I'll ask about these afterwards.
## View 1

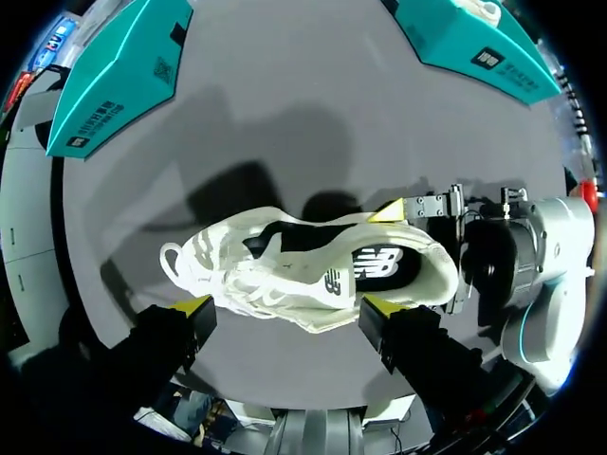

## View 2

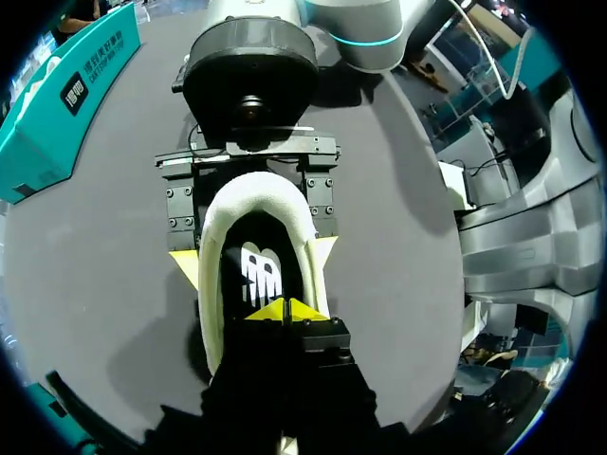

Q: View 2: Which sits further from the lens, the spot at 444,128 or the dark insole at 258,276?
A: the spot at 444,128
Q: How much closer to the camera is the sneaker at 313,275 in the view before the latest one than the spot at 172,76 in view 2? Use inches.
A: 2.5 inches
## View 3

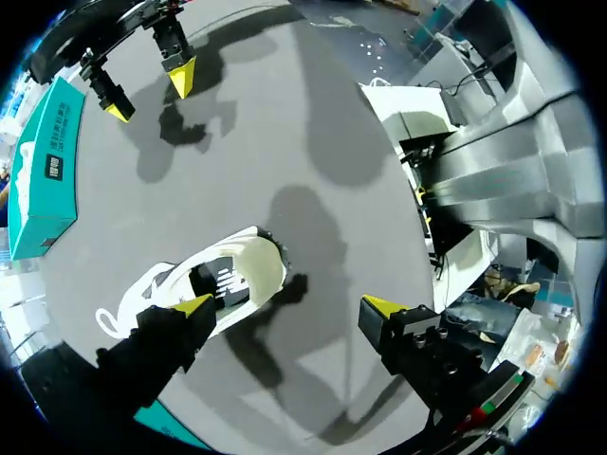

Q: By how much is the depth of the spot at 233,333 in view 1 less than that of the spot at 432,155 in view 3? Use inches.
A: 12.2 inches
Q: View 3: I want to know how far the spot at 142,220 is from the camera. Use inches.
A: roughly 9.7 inches
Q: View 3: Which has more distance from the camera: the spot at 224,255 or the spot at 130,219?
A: the spot at 130,219
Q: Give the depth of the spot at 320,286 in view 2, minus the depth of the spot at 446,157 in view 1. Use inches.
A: -3.7 inches
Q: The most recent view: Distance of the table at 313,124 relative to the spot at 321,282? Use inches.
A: roughly 9.2 inches
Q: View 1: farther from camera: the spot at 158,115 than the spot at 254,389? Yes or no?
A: no
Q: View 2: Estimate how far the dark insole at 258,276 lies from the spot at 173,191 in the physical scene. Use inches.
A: roughly 3.4 inches
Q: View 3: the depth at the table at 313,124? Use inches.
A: roughly 10.9 inches
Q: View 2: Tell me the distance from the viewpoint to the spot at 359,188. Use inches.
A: roughly 9.2 inches
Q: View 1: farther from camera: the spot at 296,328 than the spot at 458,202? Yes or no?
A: yes
